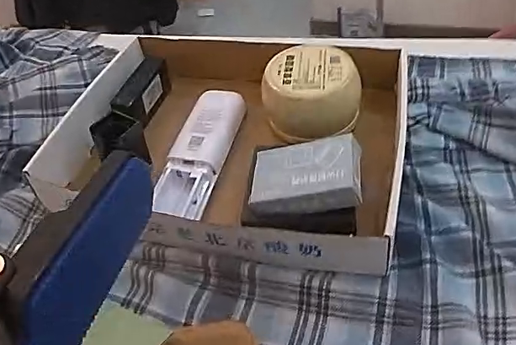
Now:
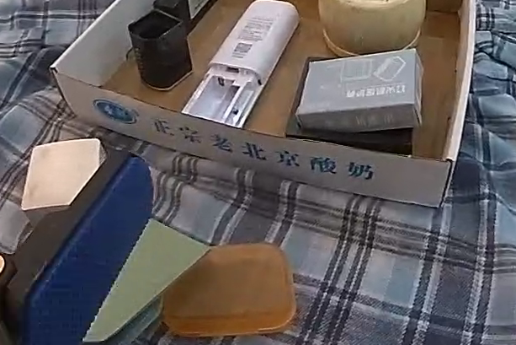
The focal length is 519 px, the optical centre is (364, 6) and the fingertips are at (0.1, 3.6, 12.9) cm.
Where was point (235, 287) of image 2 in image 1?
out of view
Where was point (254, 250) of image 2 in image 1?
[222, 328]
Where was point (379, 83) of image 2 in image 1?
[320, 169]
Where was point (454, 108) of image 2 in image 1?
[392, 184]
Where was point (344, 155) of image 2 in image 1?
[294, 238]
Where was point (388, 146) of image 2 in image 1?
[333, 225]
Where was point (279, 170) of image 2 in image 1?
[238, 254]
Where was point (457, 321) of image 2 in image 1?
out of view
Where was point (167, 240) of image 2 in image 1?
[144, 323]
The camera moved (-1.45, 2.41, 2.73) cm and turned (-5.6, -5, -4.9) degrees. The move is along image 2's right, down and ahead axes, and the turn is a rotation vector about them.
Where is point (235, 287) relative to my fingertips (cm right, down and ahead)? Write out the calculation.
Same point in image 1: out of view, so can't triangulate
Depth: about 19.6 cm
Right of the camera: about -5.6 cm
Down from the camera: about 12.1 cm
From the fingertips = (right, down, depth) - fingertips = (-5.6, 12.1, 19.6) - (0.1, 3.6, 12.9) = (-5.7, 8.5, 6.7) cm
If I closed now, would that point be between the fingertips? no
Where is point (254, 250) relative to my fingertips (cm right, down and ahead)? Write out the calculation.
Same point in image 1: (222, 328)
Lens distortion: too large to triangulate
Depth: about 21.0 cm
Right of the camera: about -4.9 cm
Down from the camera: about 10.9 cm
From the fingertips = (right, down, depth) - fingertips = (-4.9, 10.9, 21.0) - (0.1, 3.6, 12.9) = (-5.0, 7.3, 8.1) cm
If I closed now, would that point be between the fingertips? no
